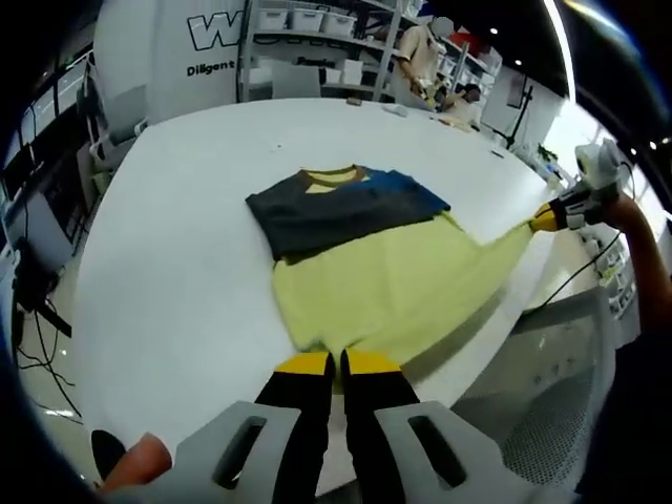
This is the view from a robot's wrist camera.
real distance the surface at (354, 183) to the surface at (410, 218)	127 mm.
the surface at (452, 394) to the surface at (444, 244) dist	243 mm.
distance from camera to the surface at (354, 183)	414 mm.
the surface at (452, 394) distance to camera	194 mm.
